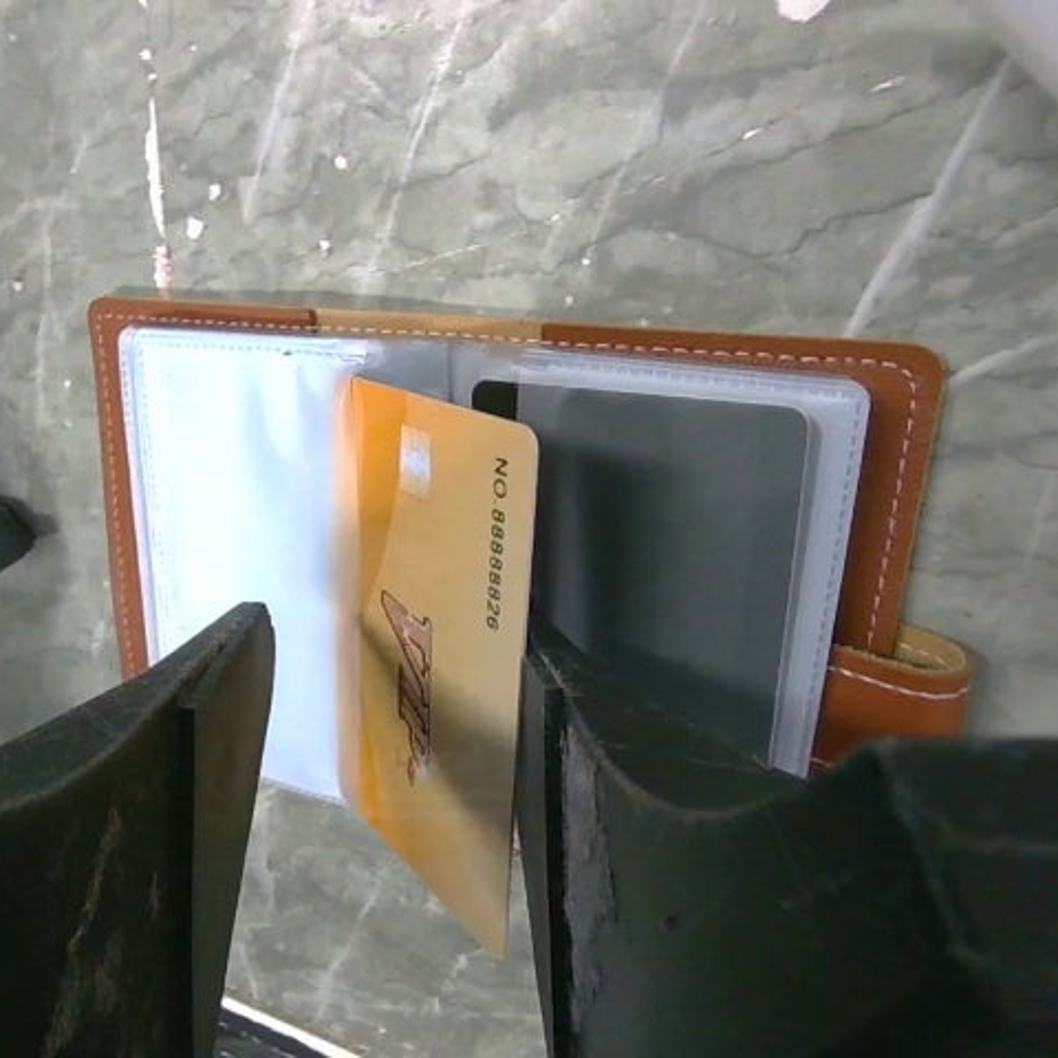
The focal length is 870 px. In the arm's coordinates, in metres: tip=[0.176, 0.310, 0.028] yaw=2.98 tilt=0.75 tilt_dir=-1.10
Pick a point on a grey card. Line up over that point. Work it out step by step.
Grey card: pixel (671, 501)
Going straight down, the gripper lands at: (401, 620)
Offset right in the picture ≈ 0.043 m
Offset up in the picture ≈ 0.025 m
Picture right, in the arm's axes = (cos(yaw), sin(yaw)) = (cos(2.98), sin(2.98)) = (-0.987, 0.161)
Picture up, in the arm's axes = (-sin(yaw), cos(yaw)) = (-0.161, -0.987)
Move = offset right * picture right + offset up * picture up = 0.043 * (-0.987, 0.161) + 0.025 * (-0.161, -0.987) = (-0.046, -0.018) m
Target = tip + move = (0.176, 0.310) + (-0.046, -0.018) = (0.130, 0.292) m
Length of the move = sqrt((-0.046)^2 + (-0.018)^2) = 0.049 m
Already lined up (within 0.02 m)? 0.049 >= 0.02, so no
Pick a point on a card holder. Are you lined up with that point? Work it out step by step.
Card holder: pixel (895, 682)
Going straight down, the gripper lands at: (401, 620)
Offset right in the picture ≈ 0.076 m
Offset up in the picture ≈ 0.000 m
Picture right, in the arm's axes = (cos(yaw), sin(yaw)) = (cos(2.98), sin(2.98)) = (-0.987, 0.161)
Picture up, in the arm's axes = (-sin(yaw), cos(yaw)) = (-0.161, -0.987)
Move = offset right * picture right + offset up * picture up = 0.076 * (-0.987, 0.161) + 0.000 * (-0.161, -0.987) = (-0.075, 0.012) m
Target = tip + move = (0.176, 0.310) + (-0.075, 0.012) = (0.101, 0.322) m
Length of the move = sqrt((-0.075)^2 + 0.012^2) = 0.076 m
Lined up (within 0.02 m)? 0.076 >= 0.02, so no
